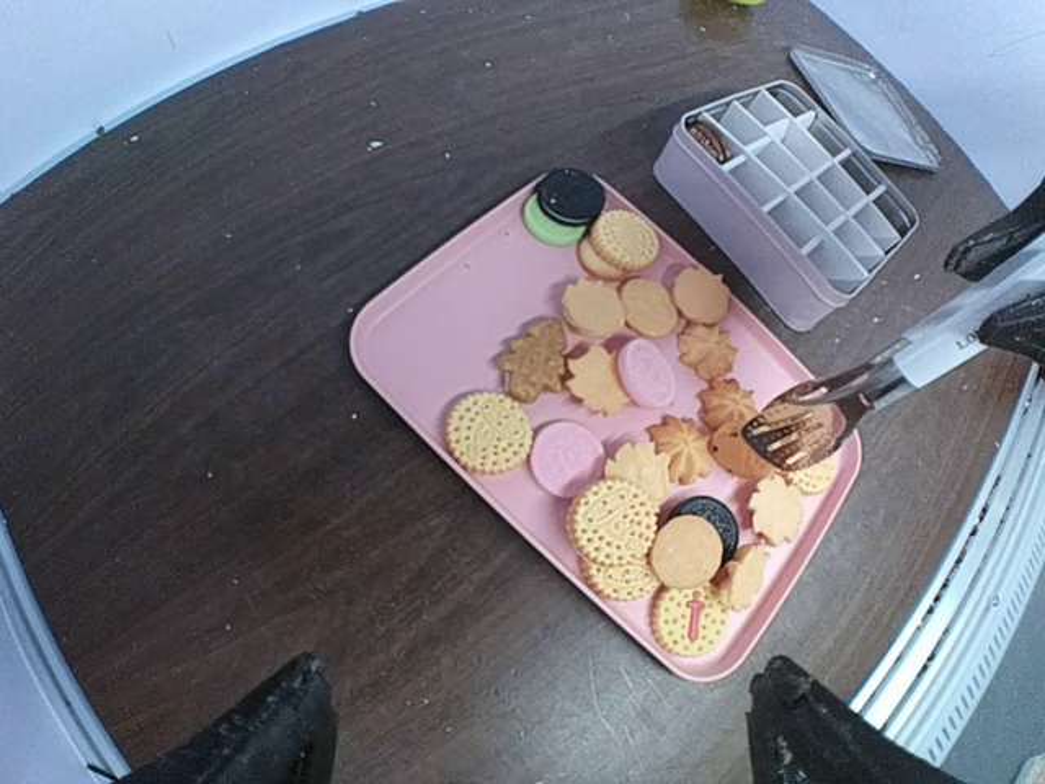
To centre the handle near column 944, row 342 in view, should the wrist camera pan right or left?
right
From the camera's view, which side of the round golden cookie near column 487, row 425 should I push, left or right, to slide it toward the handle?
left
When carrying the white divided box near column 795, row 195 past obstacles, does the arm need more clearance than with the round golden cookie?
yes
